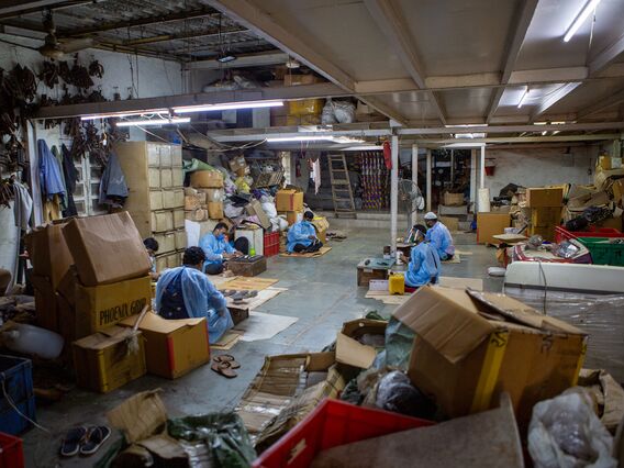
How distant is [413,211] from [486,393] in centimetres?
1035

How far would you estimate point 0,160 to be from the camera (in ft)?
22.1

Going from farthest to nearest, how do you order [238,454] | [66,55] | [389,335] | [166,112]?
[66,55]
[166,112]
[389,335]
[238,454]

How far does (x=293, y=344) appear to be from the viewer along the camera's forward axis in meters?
5.59

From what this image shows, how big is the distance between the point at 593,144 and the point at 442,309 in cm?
1779

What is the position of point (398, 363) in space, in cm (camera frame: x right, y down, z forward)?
(55, 82, 290)

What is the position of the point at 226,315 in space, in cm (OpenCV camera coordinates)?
(-110, 106, 581)

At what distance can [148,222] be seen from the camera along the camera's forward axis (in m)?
9.08

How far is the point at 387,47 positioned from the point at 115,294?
363 centimetres

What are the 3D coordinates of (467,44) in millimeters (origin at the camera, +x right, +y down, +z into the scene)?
(1326, -1620, 3909)

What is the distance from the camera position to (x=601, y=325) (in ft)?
12.5

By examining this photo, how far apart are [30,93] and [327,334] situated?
6.15m

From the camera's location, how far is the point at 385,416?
2030 mm

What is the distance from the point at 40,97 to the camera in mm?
7574

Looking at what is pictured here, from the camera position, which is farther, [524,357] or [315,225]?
[315,225]

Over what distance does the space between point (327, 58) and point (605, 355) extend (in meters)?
3.51

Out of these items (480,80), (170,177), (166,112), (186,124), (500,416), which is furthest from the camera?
(186,124)

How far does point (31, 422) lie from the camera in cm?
378

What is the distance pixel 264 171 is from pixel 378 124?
19.4ft

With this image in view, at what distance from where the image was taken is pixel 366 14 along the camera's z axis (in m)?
3.18

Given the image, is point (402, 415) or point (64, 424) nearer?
point (402, 415)

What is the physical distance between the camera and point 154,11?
24.9 ft

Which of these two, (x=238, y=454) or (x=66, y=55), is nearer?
(x=238, y=454)
